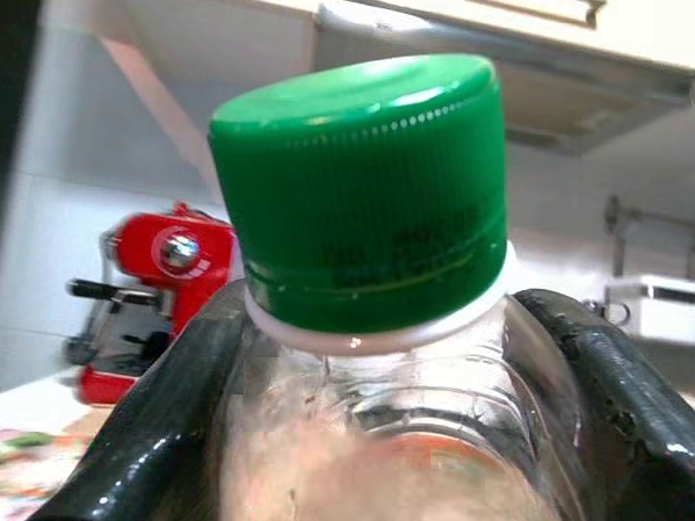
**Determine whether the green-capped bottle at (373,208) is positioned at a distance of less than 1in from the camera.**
No

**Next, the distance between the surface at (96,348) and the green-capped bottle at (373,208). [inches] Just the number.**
29.2

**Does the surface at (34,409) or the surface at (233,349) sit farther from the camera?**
surface at (34,409)

